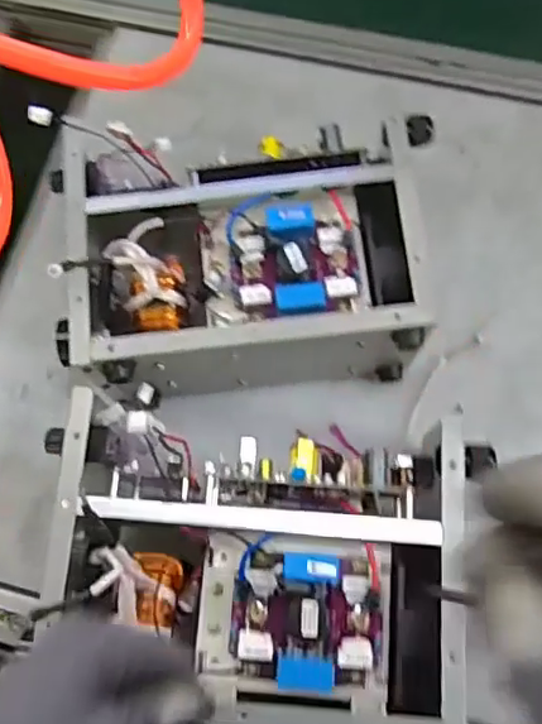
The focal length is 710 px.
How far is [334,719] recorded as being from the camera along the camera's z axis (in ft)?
1.553

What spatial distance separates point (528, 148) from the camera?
70.6 centimetres

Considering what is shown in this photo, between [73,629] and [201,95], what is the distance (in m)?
0.572

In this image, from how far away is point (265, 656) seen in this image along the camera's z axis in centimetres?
47.3

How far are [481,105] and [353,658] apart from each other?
0.546 metres

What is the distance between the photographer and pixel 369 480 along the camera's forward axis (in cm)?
49.2

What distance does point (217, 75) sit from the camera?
2.482ft

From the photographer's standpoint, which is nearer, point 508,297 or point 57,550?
point 57,550

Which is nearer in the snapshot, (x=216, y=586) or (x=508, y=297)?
(x=216, y=586)

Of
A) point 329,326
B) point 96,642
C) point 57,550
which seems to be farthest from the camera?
point 329,326

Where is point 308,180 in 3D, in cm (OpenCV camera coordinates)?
(3.0, -14.5, 56.4)

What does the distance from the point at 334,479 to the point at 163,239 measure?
310 mm

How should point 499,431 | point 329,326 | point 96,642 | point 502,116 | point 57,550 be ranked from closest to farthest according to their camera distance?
point 96,642
point 57,550
point 329,326
point 499,431
point 502,116

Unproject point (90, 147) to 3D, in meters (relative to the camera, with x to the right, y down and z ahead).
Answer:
(-0.159, -0.189, 0.618)

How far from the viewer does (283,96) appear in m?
0.750

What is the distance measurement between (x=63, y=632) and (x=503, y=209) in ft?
1.806

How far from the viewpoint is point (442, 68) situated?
0.766m

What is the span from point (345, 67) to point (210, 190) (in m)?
0.295

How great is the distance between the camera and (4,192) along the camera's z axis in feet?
1.023

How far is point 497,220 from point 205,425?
34.3 cm

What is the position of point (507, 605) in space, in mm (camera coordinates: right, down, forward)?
(68, 70, 209)

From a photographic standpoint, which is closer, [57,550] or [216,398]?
[57,550]

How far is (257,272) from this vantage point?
564 mm
